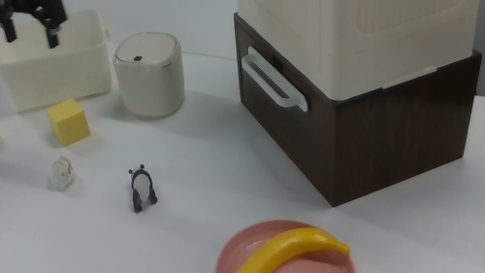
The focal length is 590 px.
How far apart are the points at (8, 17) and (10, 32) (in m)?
0.03
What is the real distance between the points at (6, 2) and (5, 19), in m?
0.05
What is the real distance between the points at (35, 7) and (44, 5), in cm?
1.8
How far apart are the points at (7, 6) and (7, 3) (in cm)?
0.8
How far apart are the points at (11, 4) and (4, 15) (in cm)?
2.6
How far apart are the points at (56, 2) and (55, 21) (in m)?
0.03
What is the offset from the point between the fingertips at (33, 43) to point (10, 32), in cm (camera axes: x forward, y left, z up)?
0.8, 4.2, 1.9
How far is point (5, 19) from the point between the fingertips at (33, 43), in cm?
6.2
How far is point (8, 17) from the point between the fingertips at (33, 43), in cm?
6.3
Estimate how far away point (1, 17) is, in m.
1.00
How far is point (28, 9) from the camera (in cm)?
95.7
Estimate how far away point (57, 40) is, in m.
0.99
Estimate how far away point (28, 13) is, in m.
0.97
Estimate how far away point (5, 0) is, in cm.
96.8
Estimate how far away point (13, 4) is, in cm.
97.6
